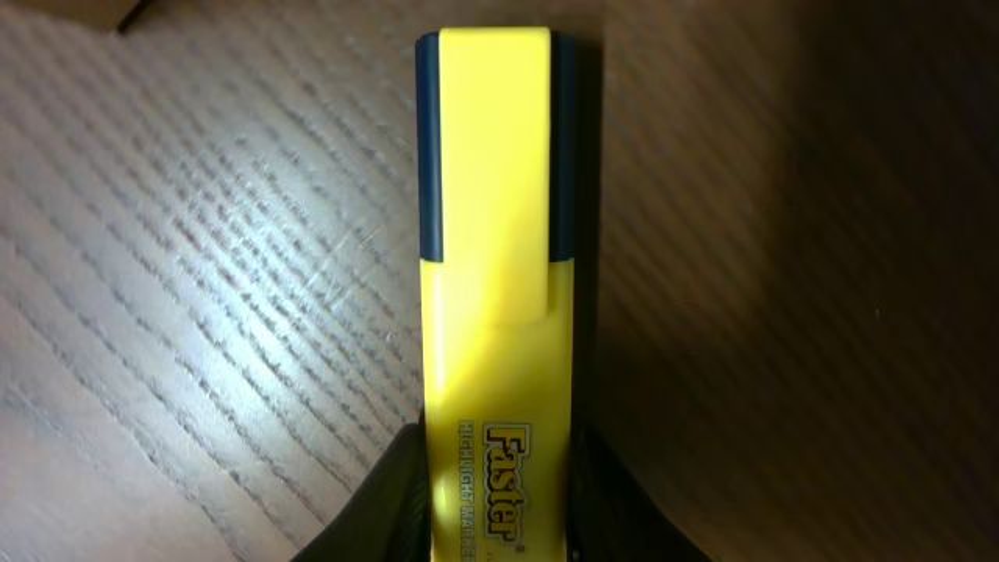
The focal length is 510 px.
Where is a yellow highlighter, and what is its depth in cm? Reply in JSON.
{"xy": [494, 71], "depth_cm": 7.0}
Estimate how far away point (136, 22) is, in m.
0.086
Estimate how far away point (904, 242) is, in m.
0.089
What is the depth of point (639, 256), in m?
0.091
